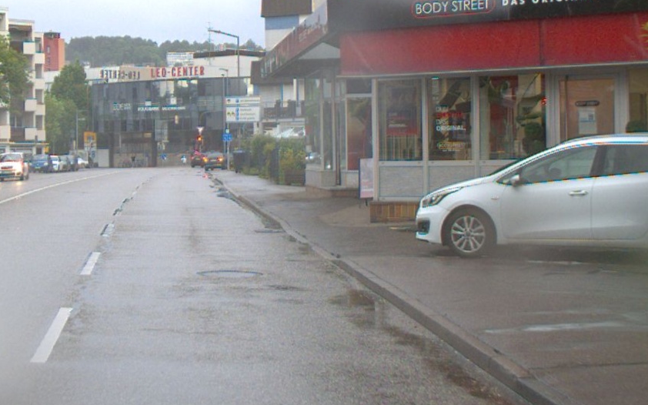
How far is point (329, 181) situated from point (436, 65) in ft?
39.2

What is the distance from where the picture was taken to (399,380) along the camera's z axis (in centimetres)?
831

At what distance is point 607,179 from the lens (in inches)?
610

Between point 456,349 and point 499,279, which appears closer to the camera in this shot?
point 456,349

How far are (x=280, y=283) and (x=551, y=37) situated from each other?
328 inches

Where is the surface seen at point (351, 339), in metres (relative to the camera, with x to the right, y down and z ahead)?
(0.21, 1.04, 10.11)

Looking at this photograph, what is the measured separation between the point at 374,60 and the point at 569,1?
138 inches

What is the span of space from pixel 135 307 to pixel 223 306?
2.75 ft

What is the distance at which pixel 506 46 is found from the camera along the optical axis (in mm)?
20695

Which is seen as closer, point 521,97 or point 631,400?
point 631,400

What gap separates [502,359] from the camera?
860 cm

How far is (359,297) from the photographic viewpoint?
41.4ft

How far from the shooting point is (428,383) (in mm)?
8246

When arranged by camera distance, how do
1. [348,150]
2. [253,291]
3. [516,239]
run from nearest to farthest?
[253,291], [516,239], [348,150]

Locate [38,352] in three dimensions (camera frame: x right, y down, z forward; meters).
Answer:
(-2.14, 1.08, 9.24)

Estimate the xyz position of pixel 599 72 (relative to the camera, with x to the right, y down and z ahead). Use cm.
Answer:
(457, -208, 2128)

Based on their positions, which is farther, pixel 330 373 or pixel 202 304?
pixel 202 304

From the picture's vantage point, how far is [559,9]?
20208mm

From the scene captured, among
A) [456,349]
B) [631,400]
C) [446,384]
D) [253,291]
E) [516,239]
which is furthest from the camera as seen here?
[516,239]

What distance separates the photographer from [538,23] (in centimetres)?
2041

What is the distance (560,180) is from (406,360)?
702cm

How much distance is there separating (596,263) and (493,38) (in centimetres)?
635

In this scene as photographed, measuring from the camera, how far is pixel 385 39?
2154 cm
